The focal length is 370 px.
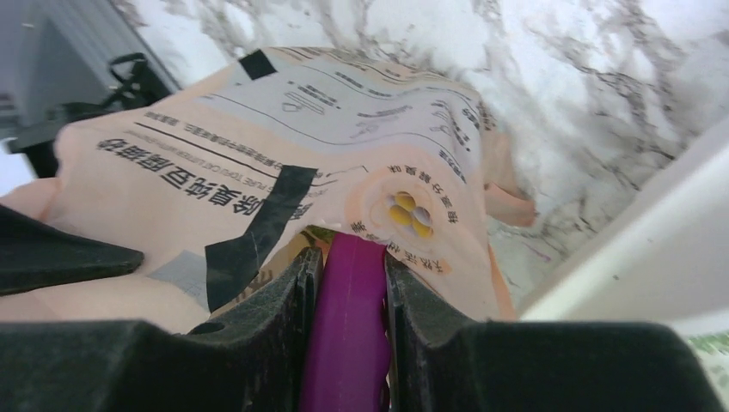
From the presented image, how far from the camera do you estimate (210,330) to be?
0.068 m

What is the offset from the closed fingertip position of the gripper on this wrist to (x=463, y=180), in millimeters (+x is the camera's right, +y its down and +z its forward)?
(48, -31, 15)

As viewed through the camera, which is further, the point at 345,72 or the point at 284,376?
the point at 345,72

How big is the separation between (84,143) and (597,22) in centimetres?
30.1

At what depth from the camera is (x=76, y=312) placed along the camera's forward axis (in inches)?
4.50

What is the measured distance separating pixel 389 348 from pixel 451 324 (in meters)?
0.027

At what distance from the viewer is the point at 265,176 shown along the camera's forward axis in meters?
0.168

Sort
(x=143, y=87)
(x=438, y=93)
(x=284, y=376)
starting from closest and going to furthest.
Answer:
(x=284, y=376) < (x=438, y=93) < (x=143, y=87)

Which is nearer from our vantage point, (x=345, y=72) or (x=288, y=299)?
(x=288, y=299)

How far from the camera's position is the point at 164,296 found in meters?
0.126

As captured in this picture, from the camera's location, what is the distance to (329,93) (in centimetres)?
21.0

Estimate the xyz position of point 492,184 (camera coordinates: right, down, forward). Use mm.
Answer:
(92, -18, 272)

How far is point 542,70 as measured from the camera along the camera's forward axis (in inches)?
10.28

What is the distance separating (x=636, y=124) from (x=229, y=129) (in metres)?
0.258

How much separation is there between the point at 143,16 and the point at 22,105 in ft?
1.053

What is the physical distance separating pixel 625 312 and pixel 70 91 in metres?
0.650

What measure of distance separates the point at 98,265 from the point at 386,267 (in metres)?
0.096

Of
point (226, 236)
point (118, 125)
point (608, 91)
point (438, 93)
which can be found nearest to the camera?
point (226, 236)

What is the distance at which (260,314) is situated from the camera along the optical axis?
8.1 cm

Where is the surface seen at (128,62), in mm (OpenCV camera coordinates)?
(-271, -167, 421)

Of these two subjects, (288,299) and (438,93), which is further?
(438,93)

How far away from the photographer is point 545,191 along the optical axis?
287mm

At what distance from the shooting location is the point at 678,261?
17.7 centimetres

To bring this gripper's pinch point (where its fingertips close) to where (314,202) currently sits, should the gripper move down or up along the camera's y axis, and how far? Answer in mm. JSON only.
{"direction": "up", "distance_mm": 21}

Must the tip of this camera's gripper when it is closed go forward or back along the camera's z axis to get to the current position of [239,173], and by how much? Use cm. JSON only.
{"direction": "forward", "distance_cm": 1.9}

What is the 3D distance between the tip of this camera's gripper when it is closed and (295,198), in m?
0.033

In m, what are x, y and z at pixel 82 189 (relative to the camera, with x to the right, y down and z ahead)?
(-0.120, -0.008, 0.155)
